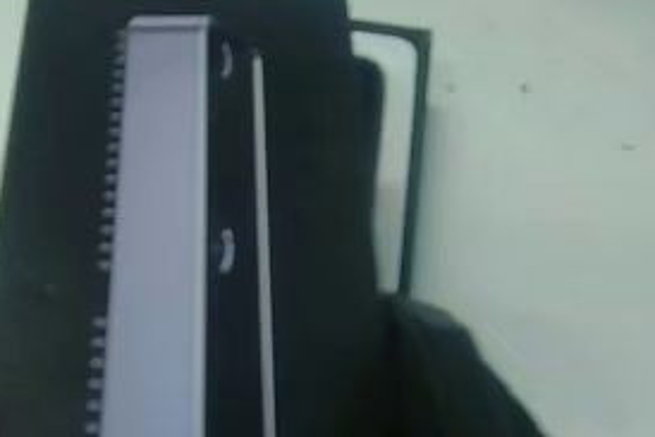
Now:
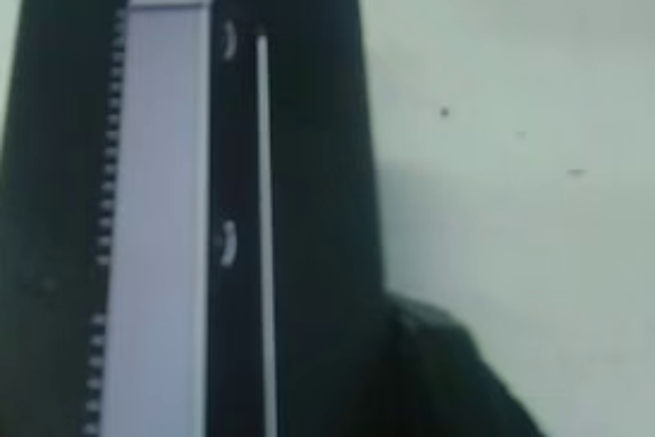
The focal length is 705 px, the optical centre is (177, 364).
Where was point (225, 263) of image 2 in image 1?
moved
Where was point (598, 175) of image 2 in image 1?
[628, 153]
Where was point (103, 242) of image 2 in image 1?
moved
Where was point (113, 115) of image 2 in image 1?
moved
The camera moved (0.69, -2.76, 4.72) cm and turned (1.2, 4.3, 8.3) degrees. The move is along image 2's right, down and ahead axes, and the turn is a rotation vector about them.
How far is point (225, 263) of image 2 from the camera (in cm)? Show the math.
Match in image 1: it moved, so can't triangulate
Depth by eye ≈ 9.5 cm
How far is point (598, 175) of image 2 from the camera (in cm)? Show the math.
Match in image 1: (628, 153)
Lens distortion: small
Corrected for the turn = (628, 153) rotated by (-1.2, -4.3, -8.3) degrees = (522, 121)
Parallax in x = 522 − 598 = -76 px
Pixels from centre = 522 − 177 = 345 px
Depth = (focal length × move right − pixels from centre × move ahead) ÷ parallax = (705 × 0.69 − 345 × 4.72) ÷ (-76) = (486.45 − 1628.4) ÷ (-76) = -1141.95 ÷ (-76) = 15.0 cm
